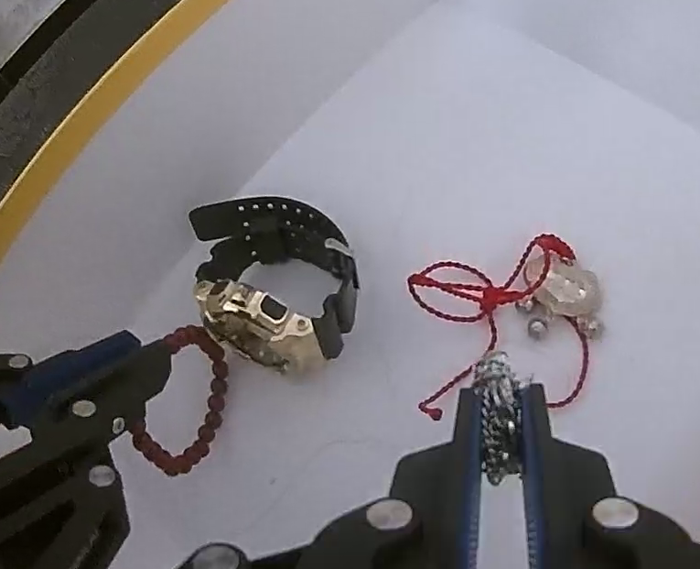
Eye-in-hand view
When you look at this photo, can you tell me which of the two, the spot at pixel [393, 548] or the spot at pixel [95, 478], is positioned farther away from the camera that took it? the spot at pixel [95, 478]
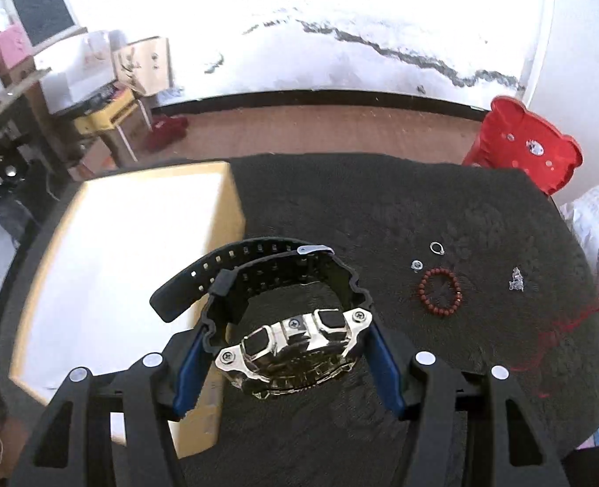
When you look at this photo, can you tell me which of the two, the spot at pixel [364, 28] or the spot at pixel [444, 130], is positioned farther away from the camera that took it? the spot at pixel [444, 130]
